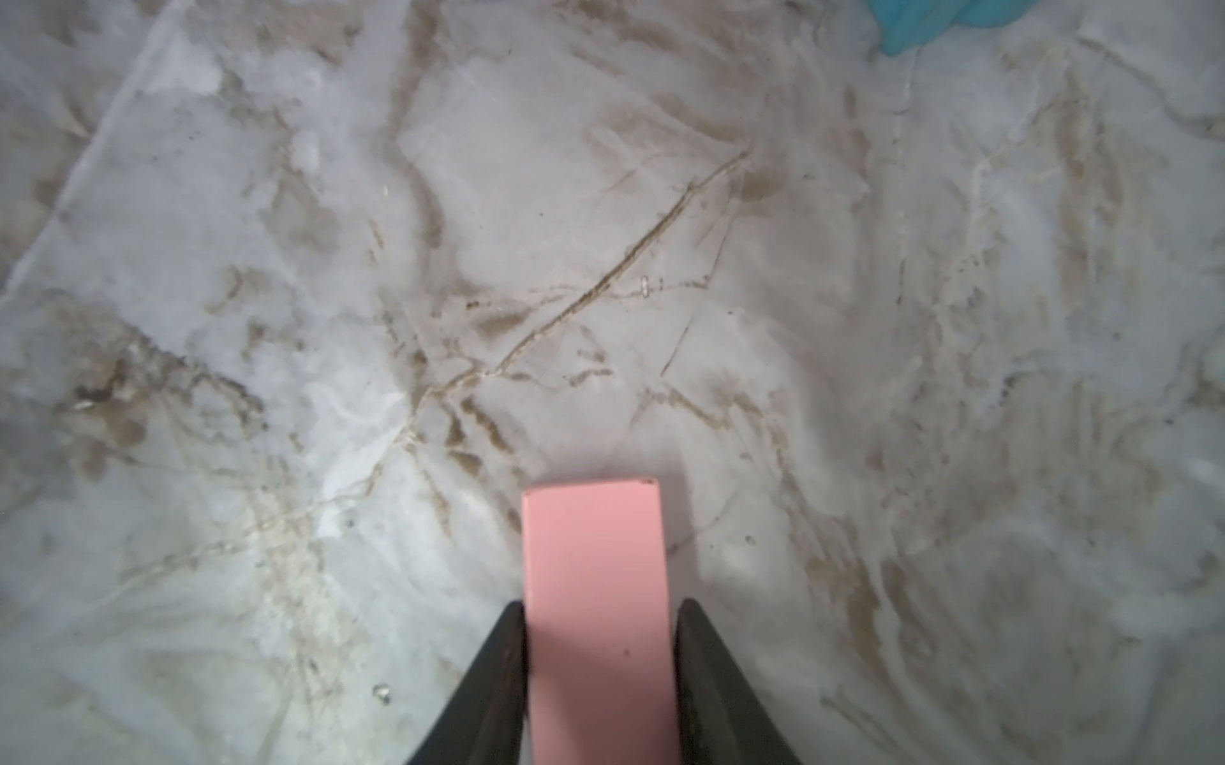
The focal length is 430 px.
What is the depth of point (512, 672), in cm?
7.7
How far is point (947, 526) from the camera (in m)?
0.111
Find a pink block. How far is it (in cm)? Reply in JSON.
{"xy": [601, 686], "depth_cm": 8.3}
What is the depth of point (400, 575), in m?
0.099
